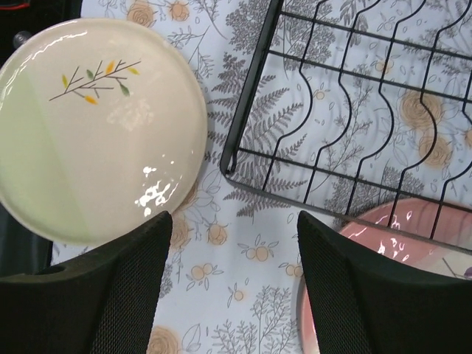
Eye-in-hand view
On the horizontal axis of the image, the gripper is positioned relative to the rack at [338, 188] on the left.
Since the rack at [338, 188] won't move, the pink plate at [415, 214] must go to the left in the image to meet it.
